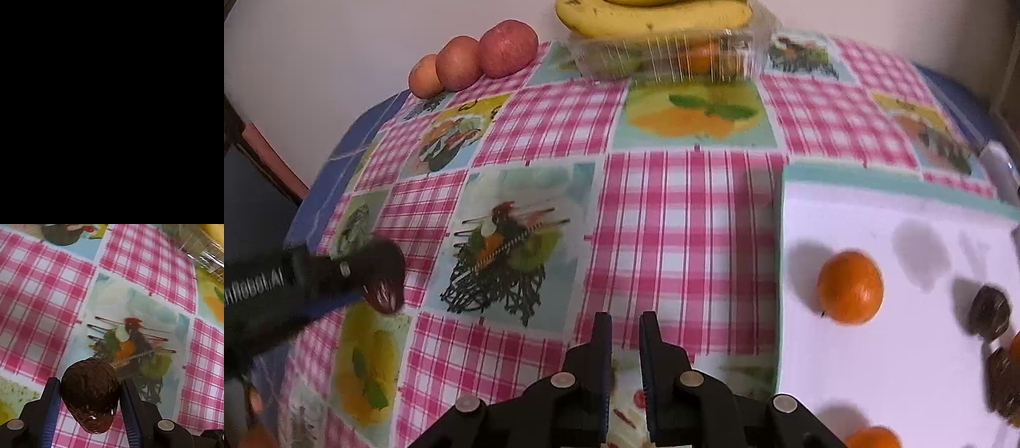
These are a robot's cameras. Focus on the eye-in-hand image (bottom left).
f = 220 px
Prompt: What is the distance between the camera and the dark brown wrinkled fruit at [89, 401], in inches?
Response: 4.2 in

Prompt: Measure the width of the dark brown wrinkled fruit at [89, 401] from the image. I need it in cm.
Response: 3.1 cm

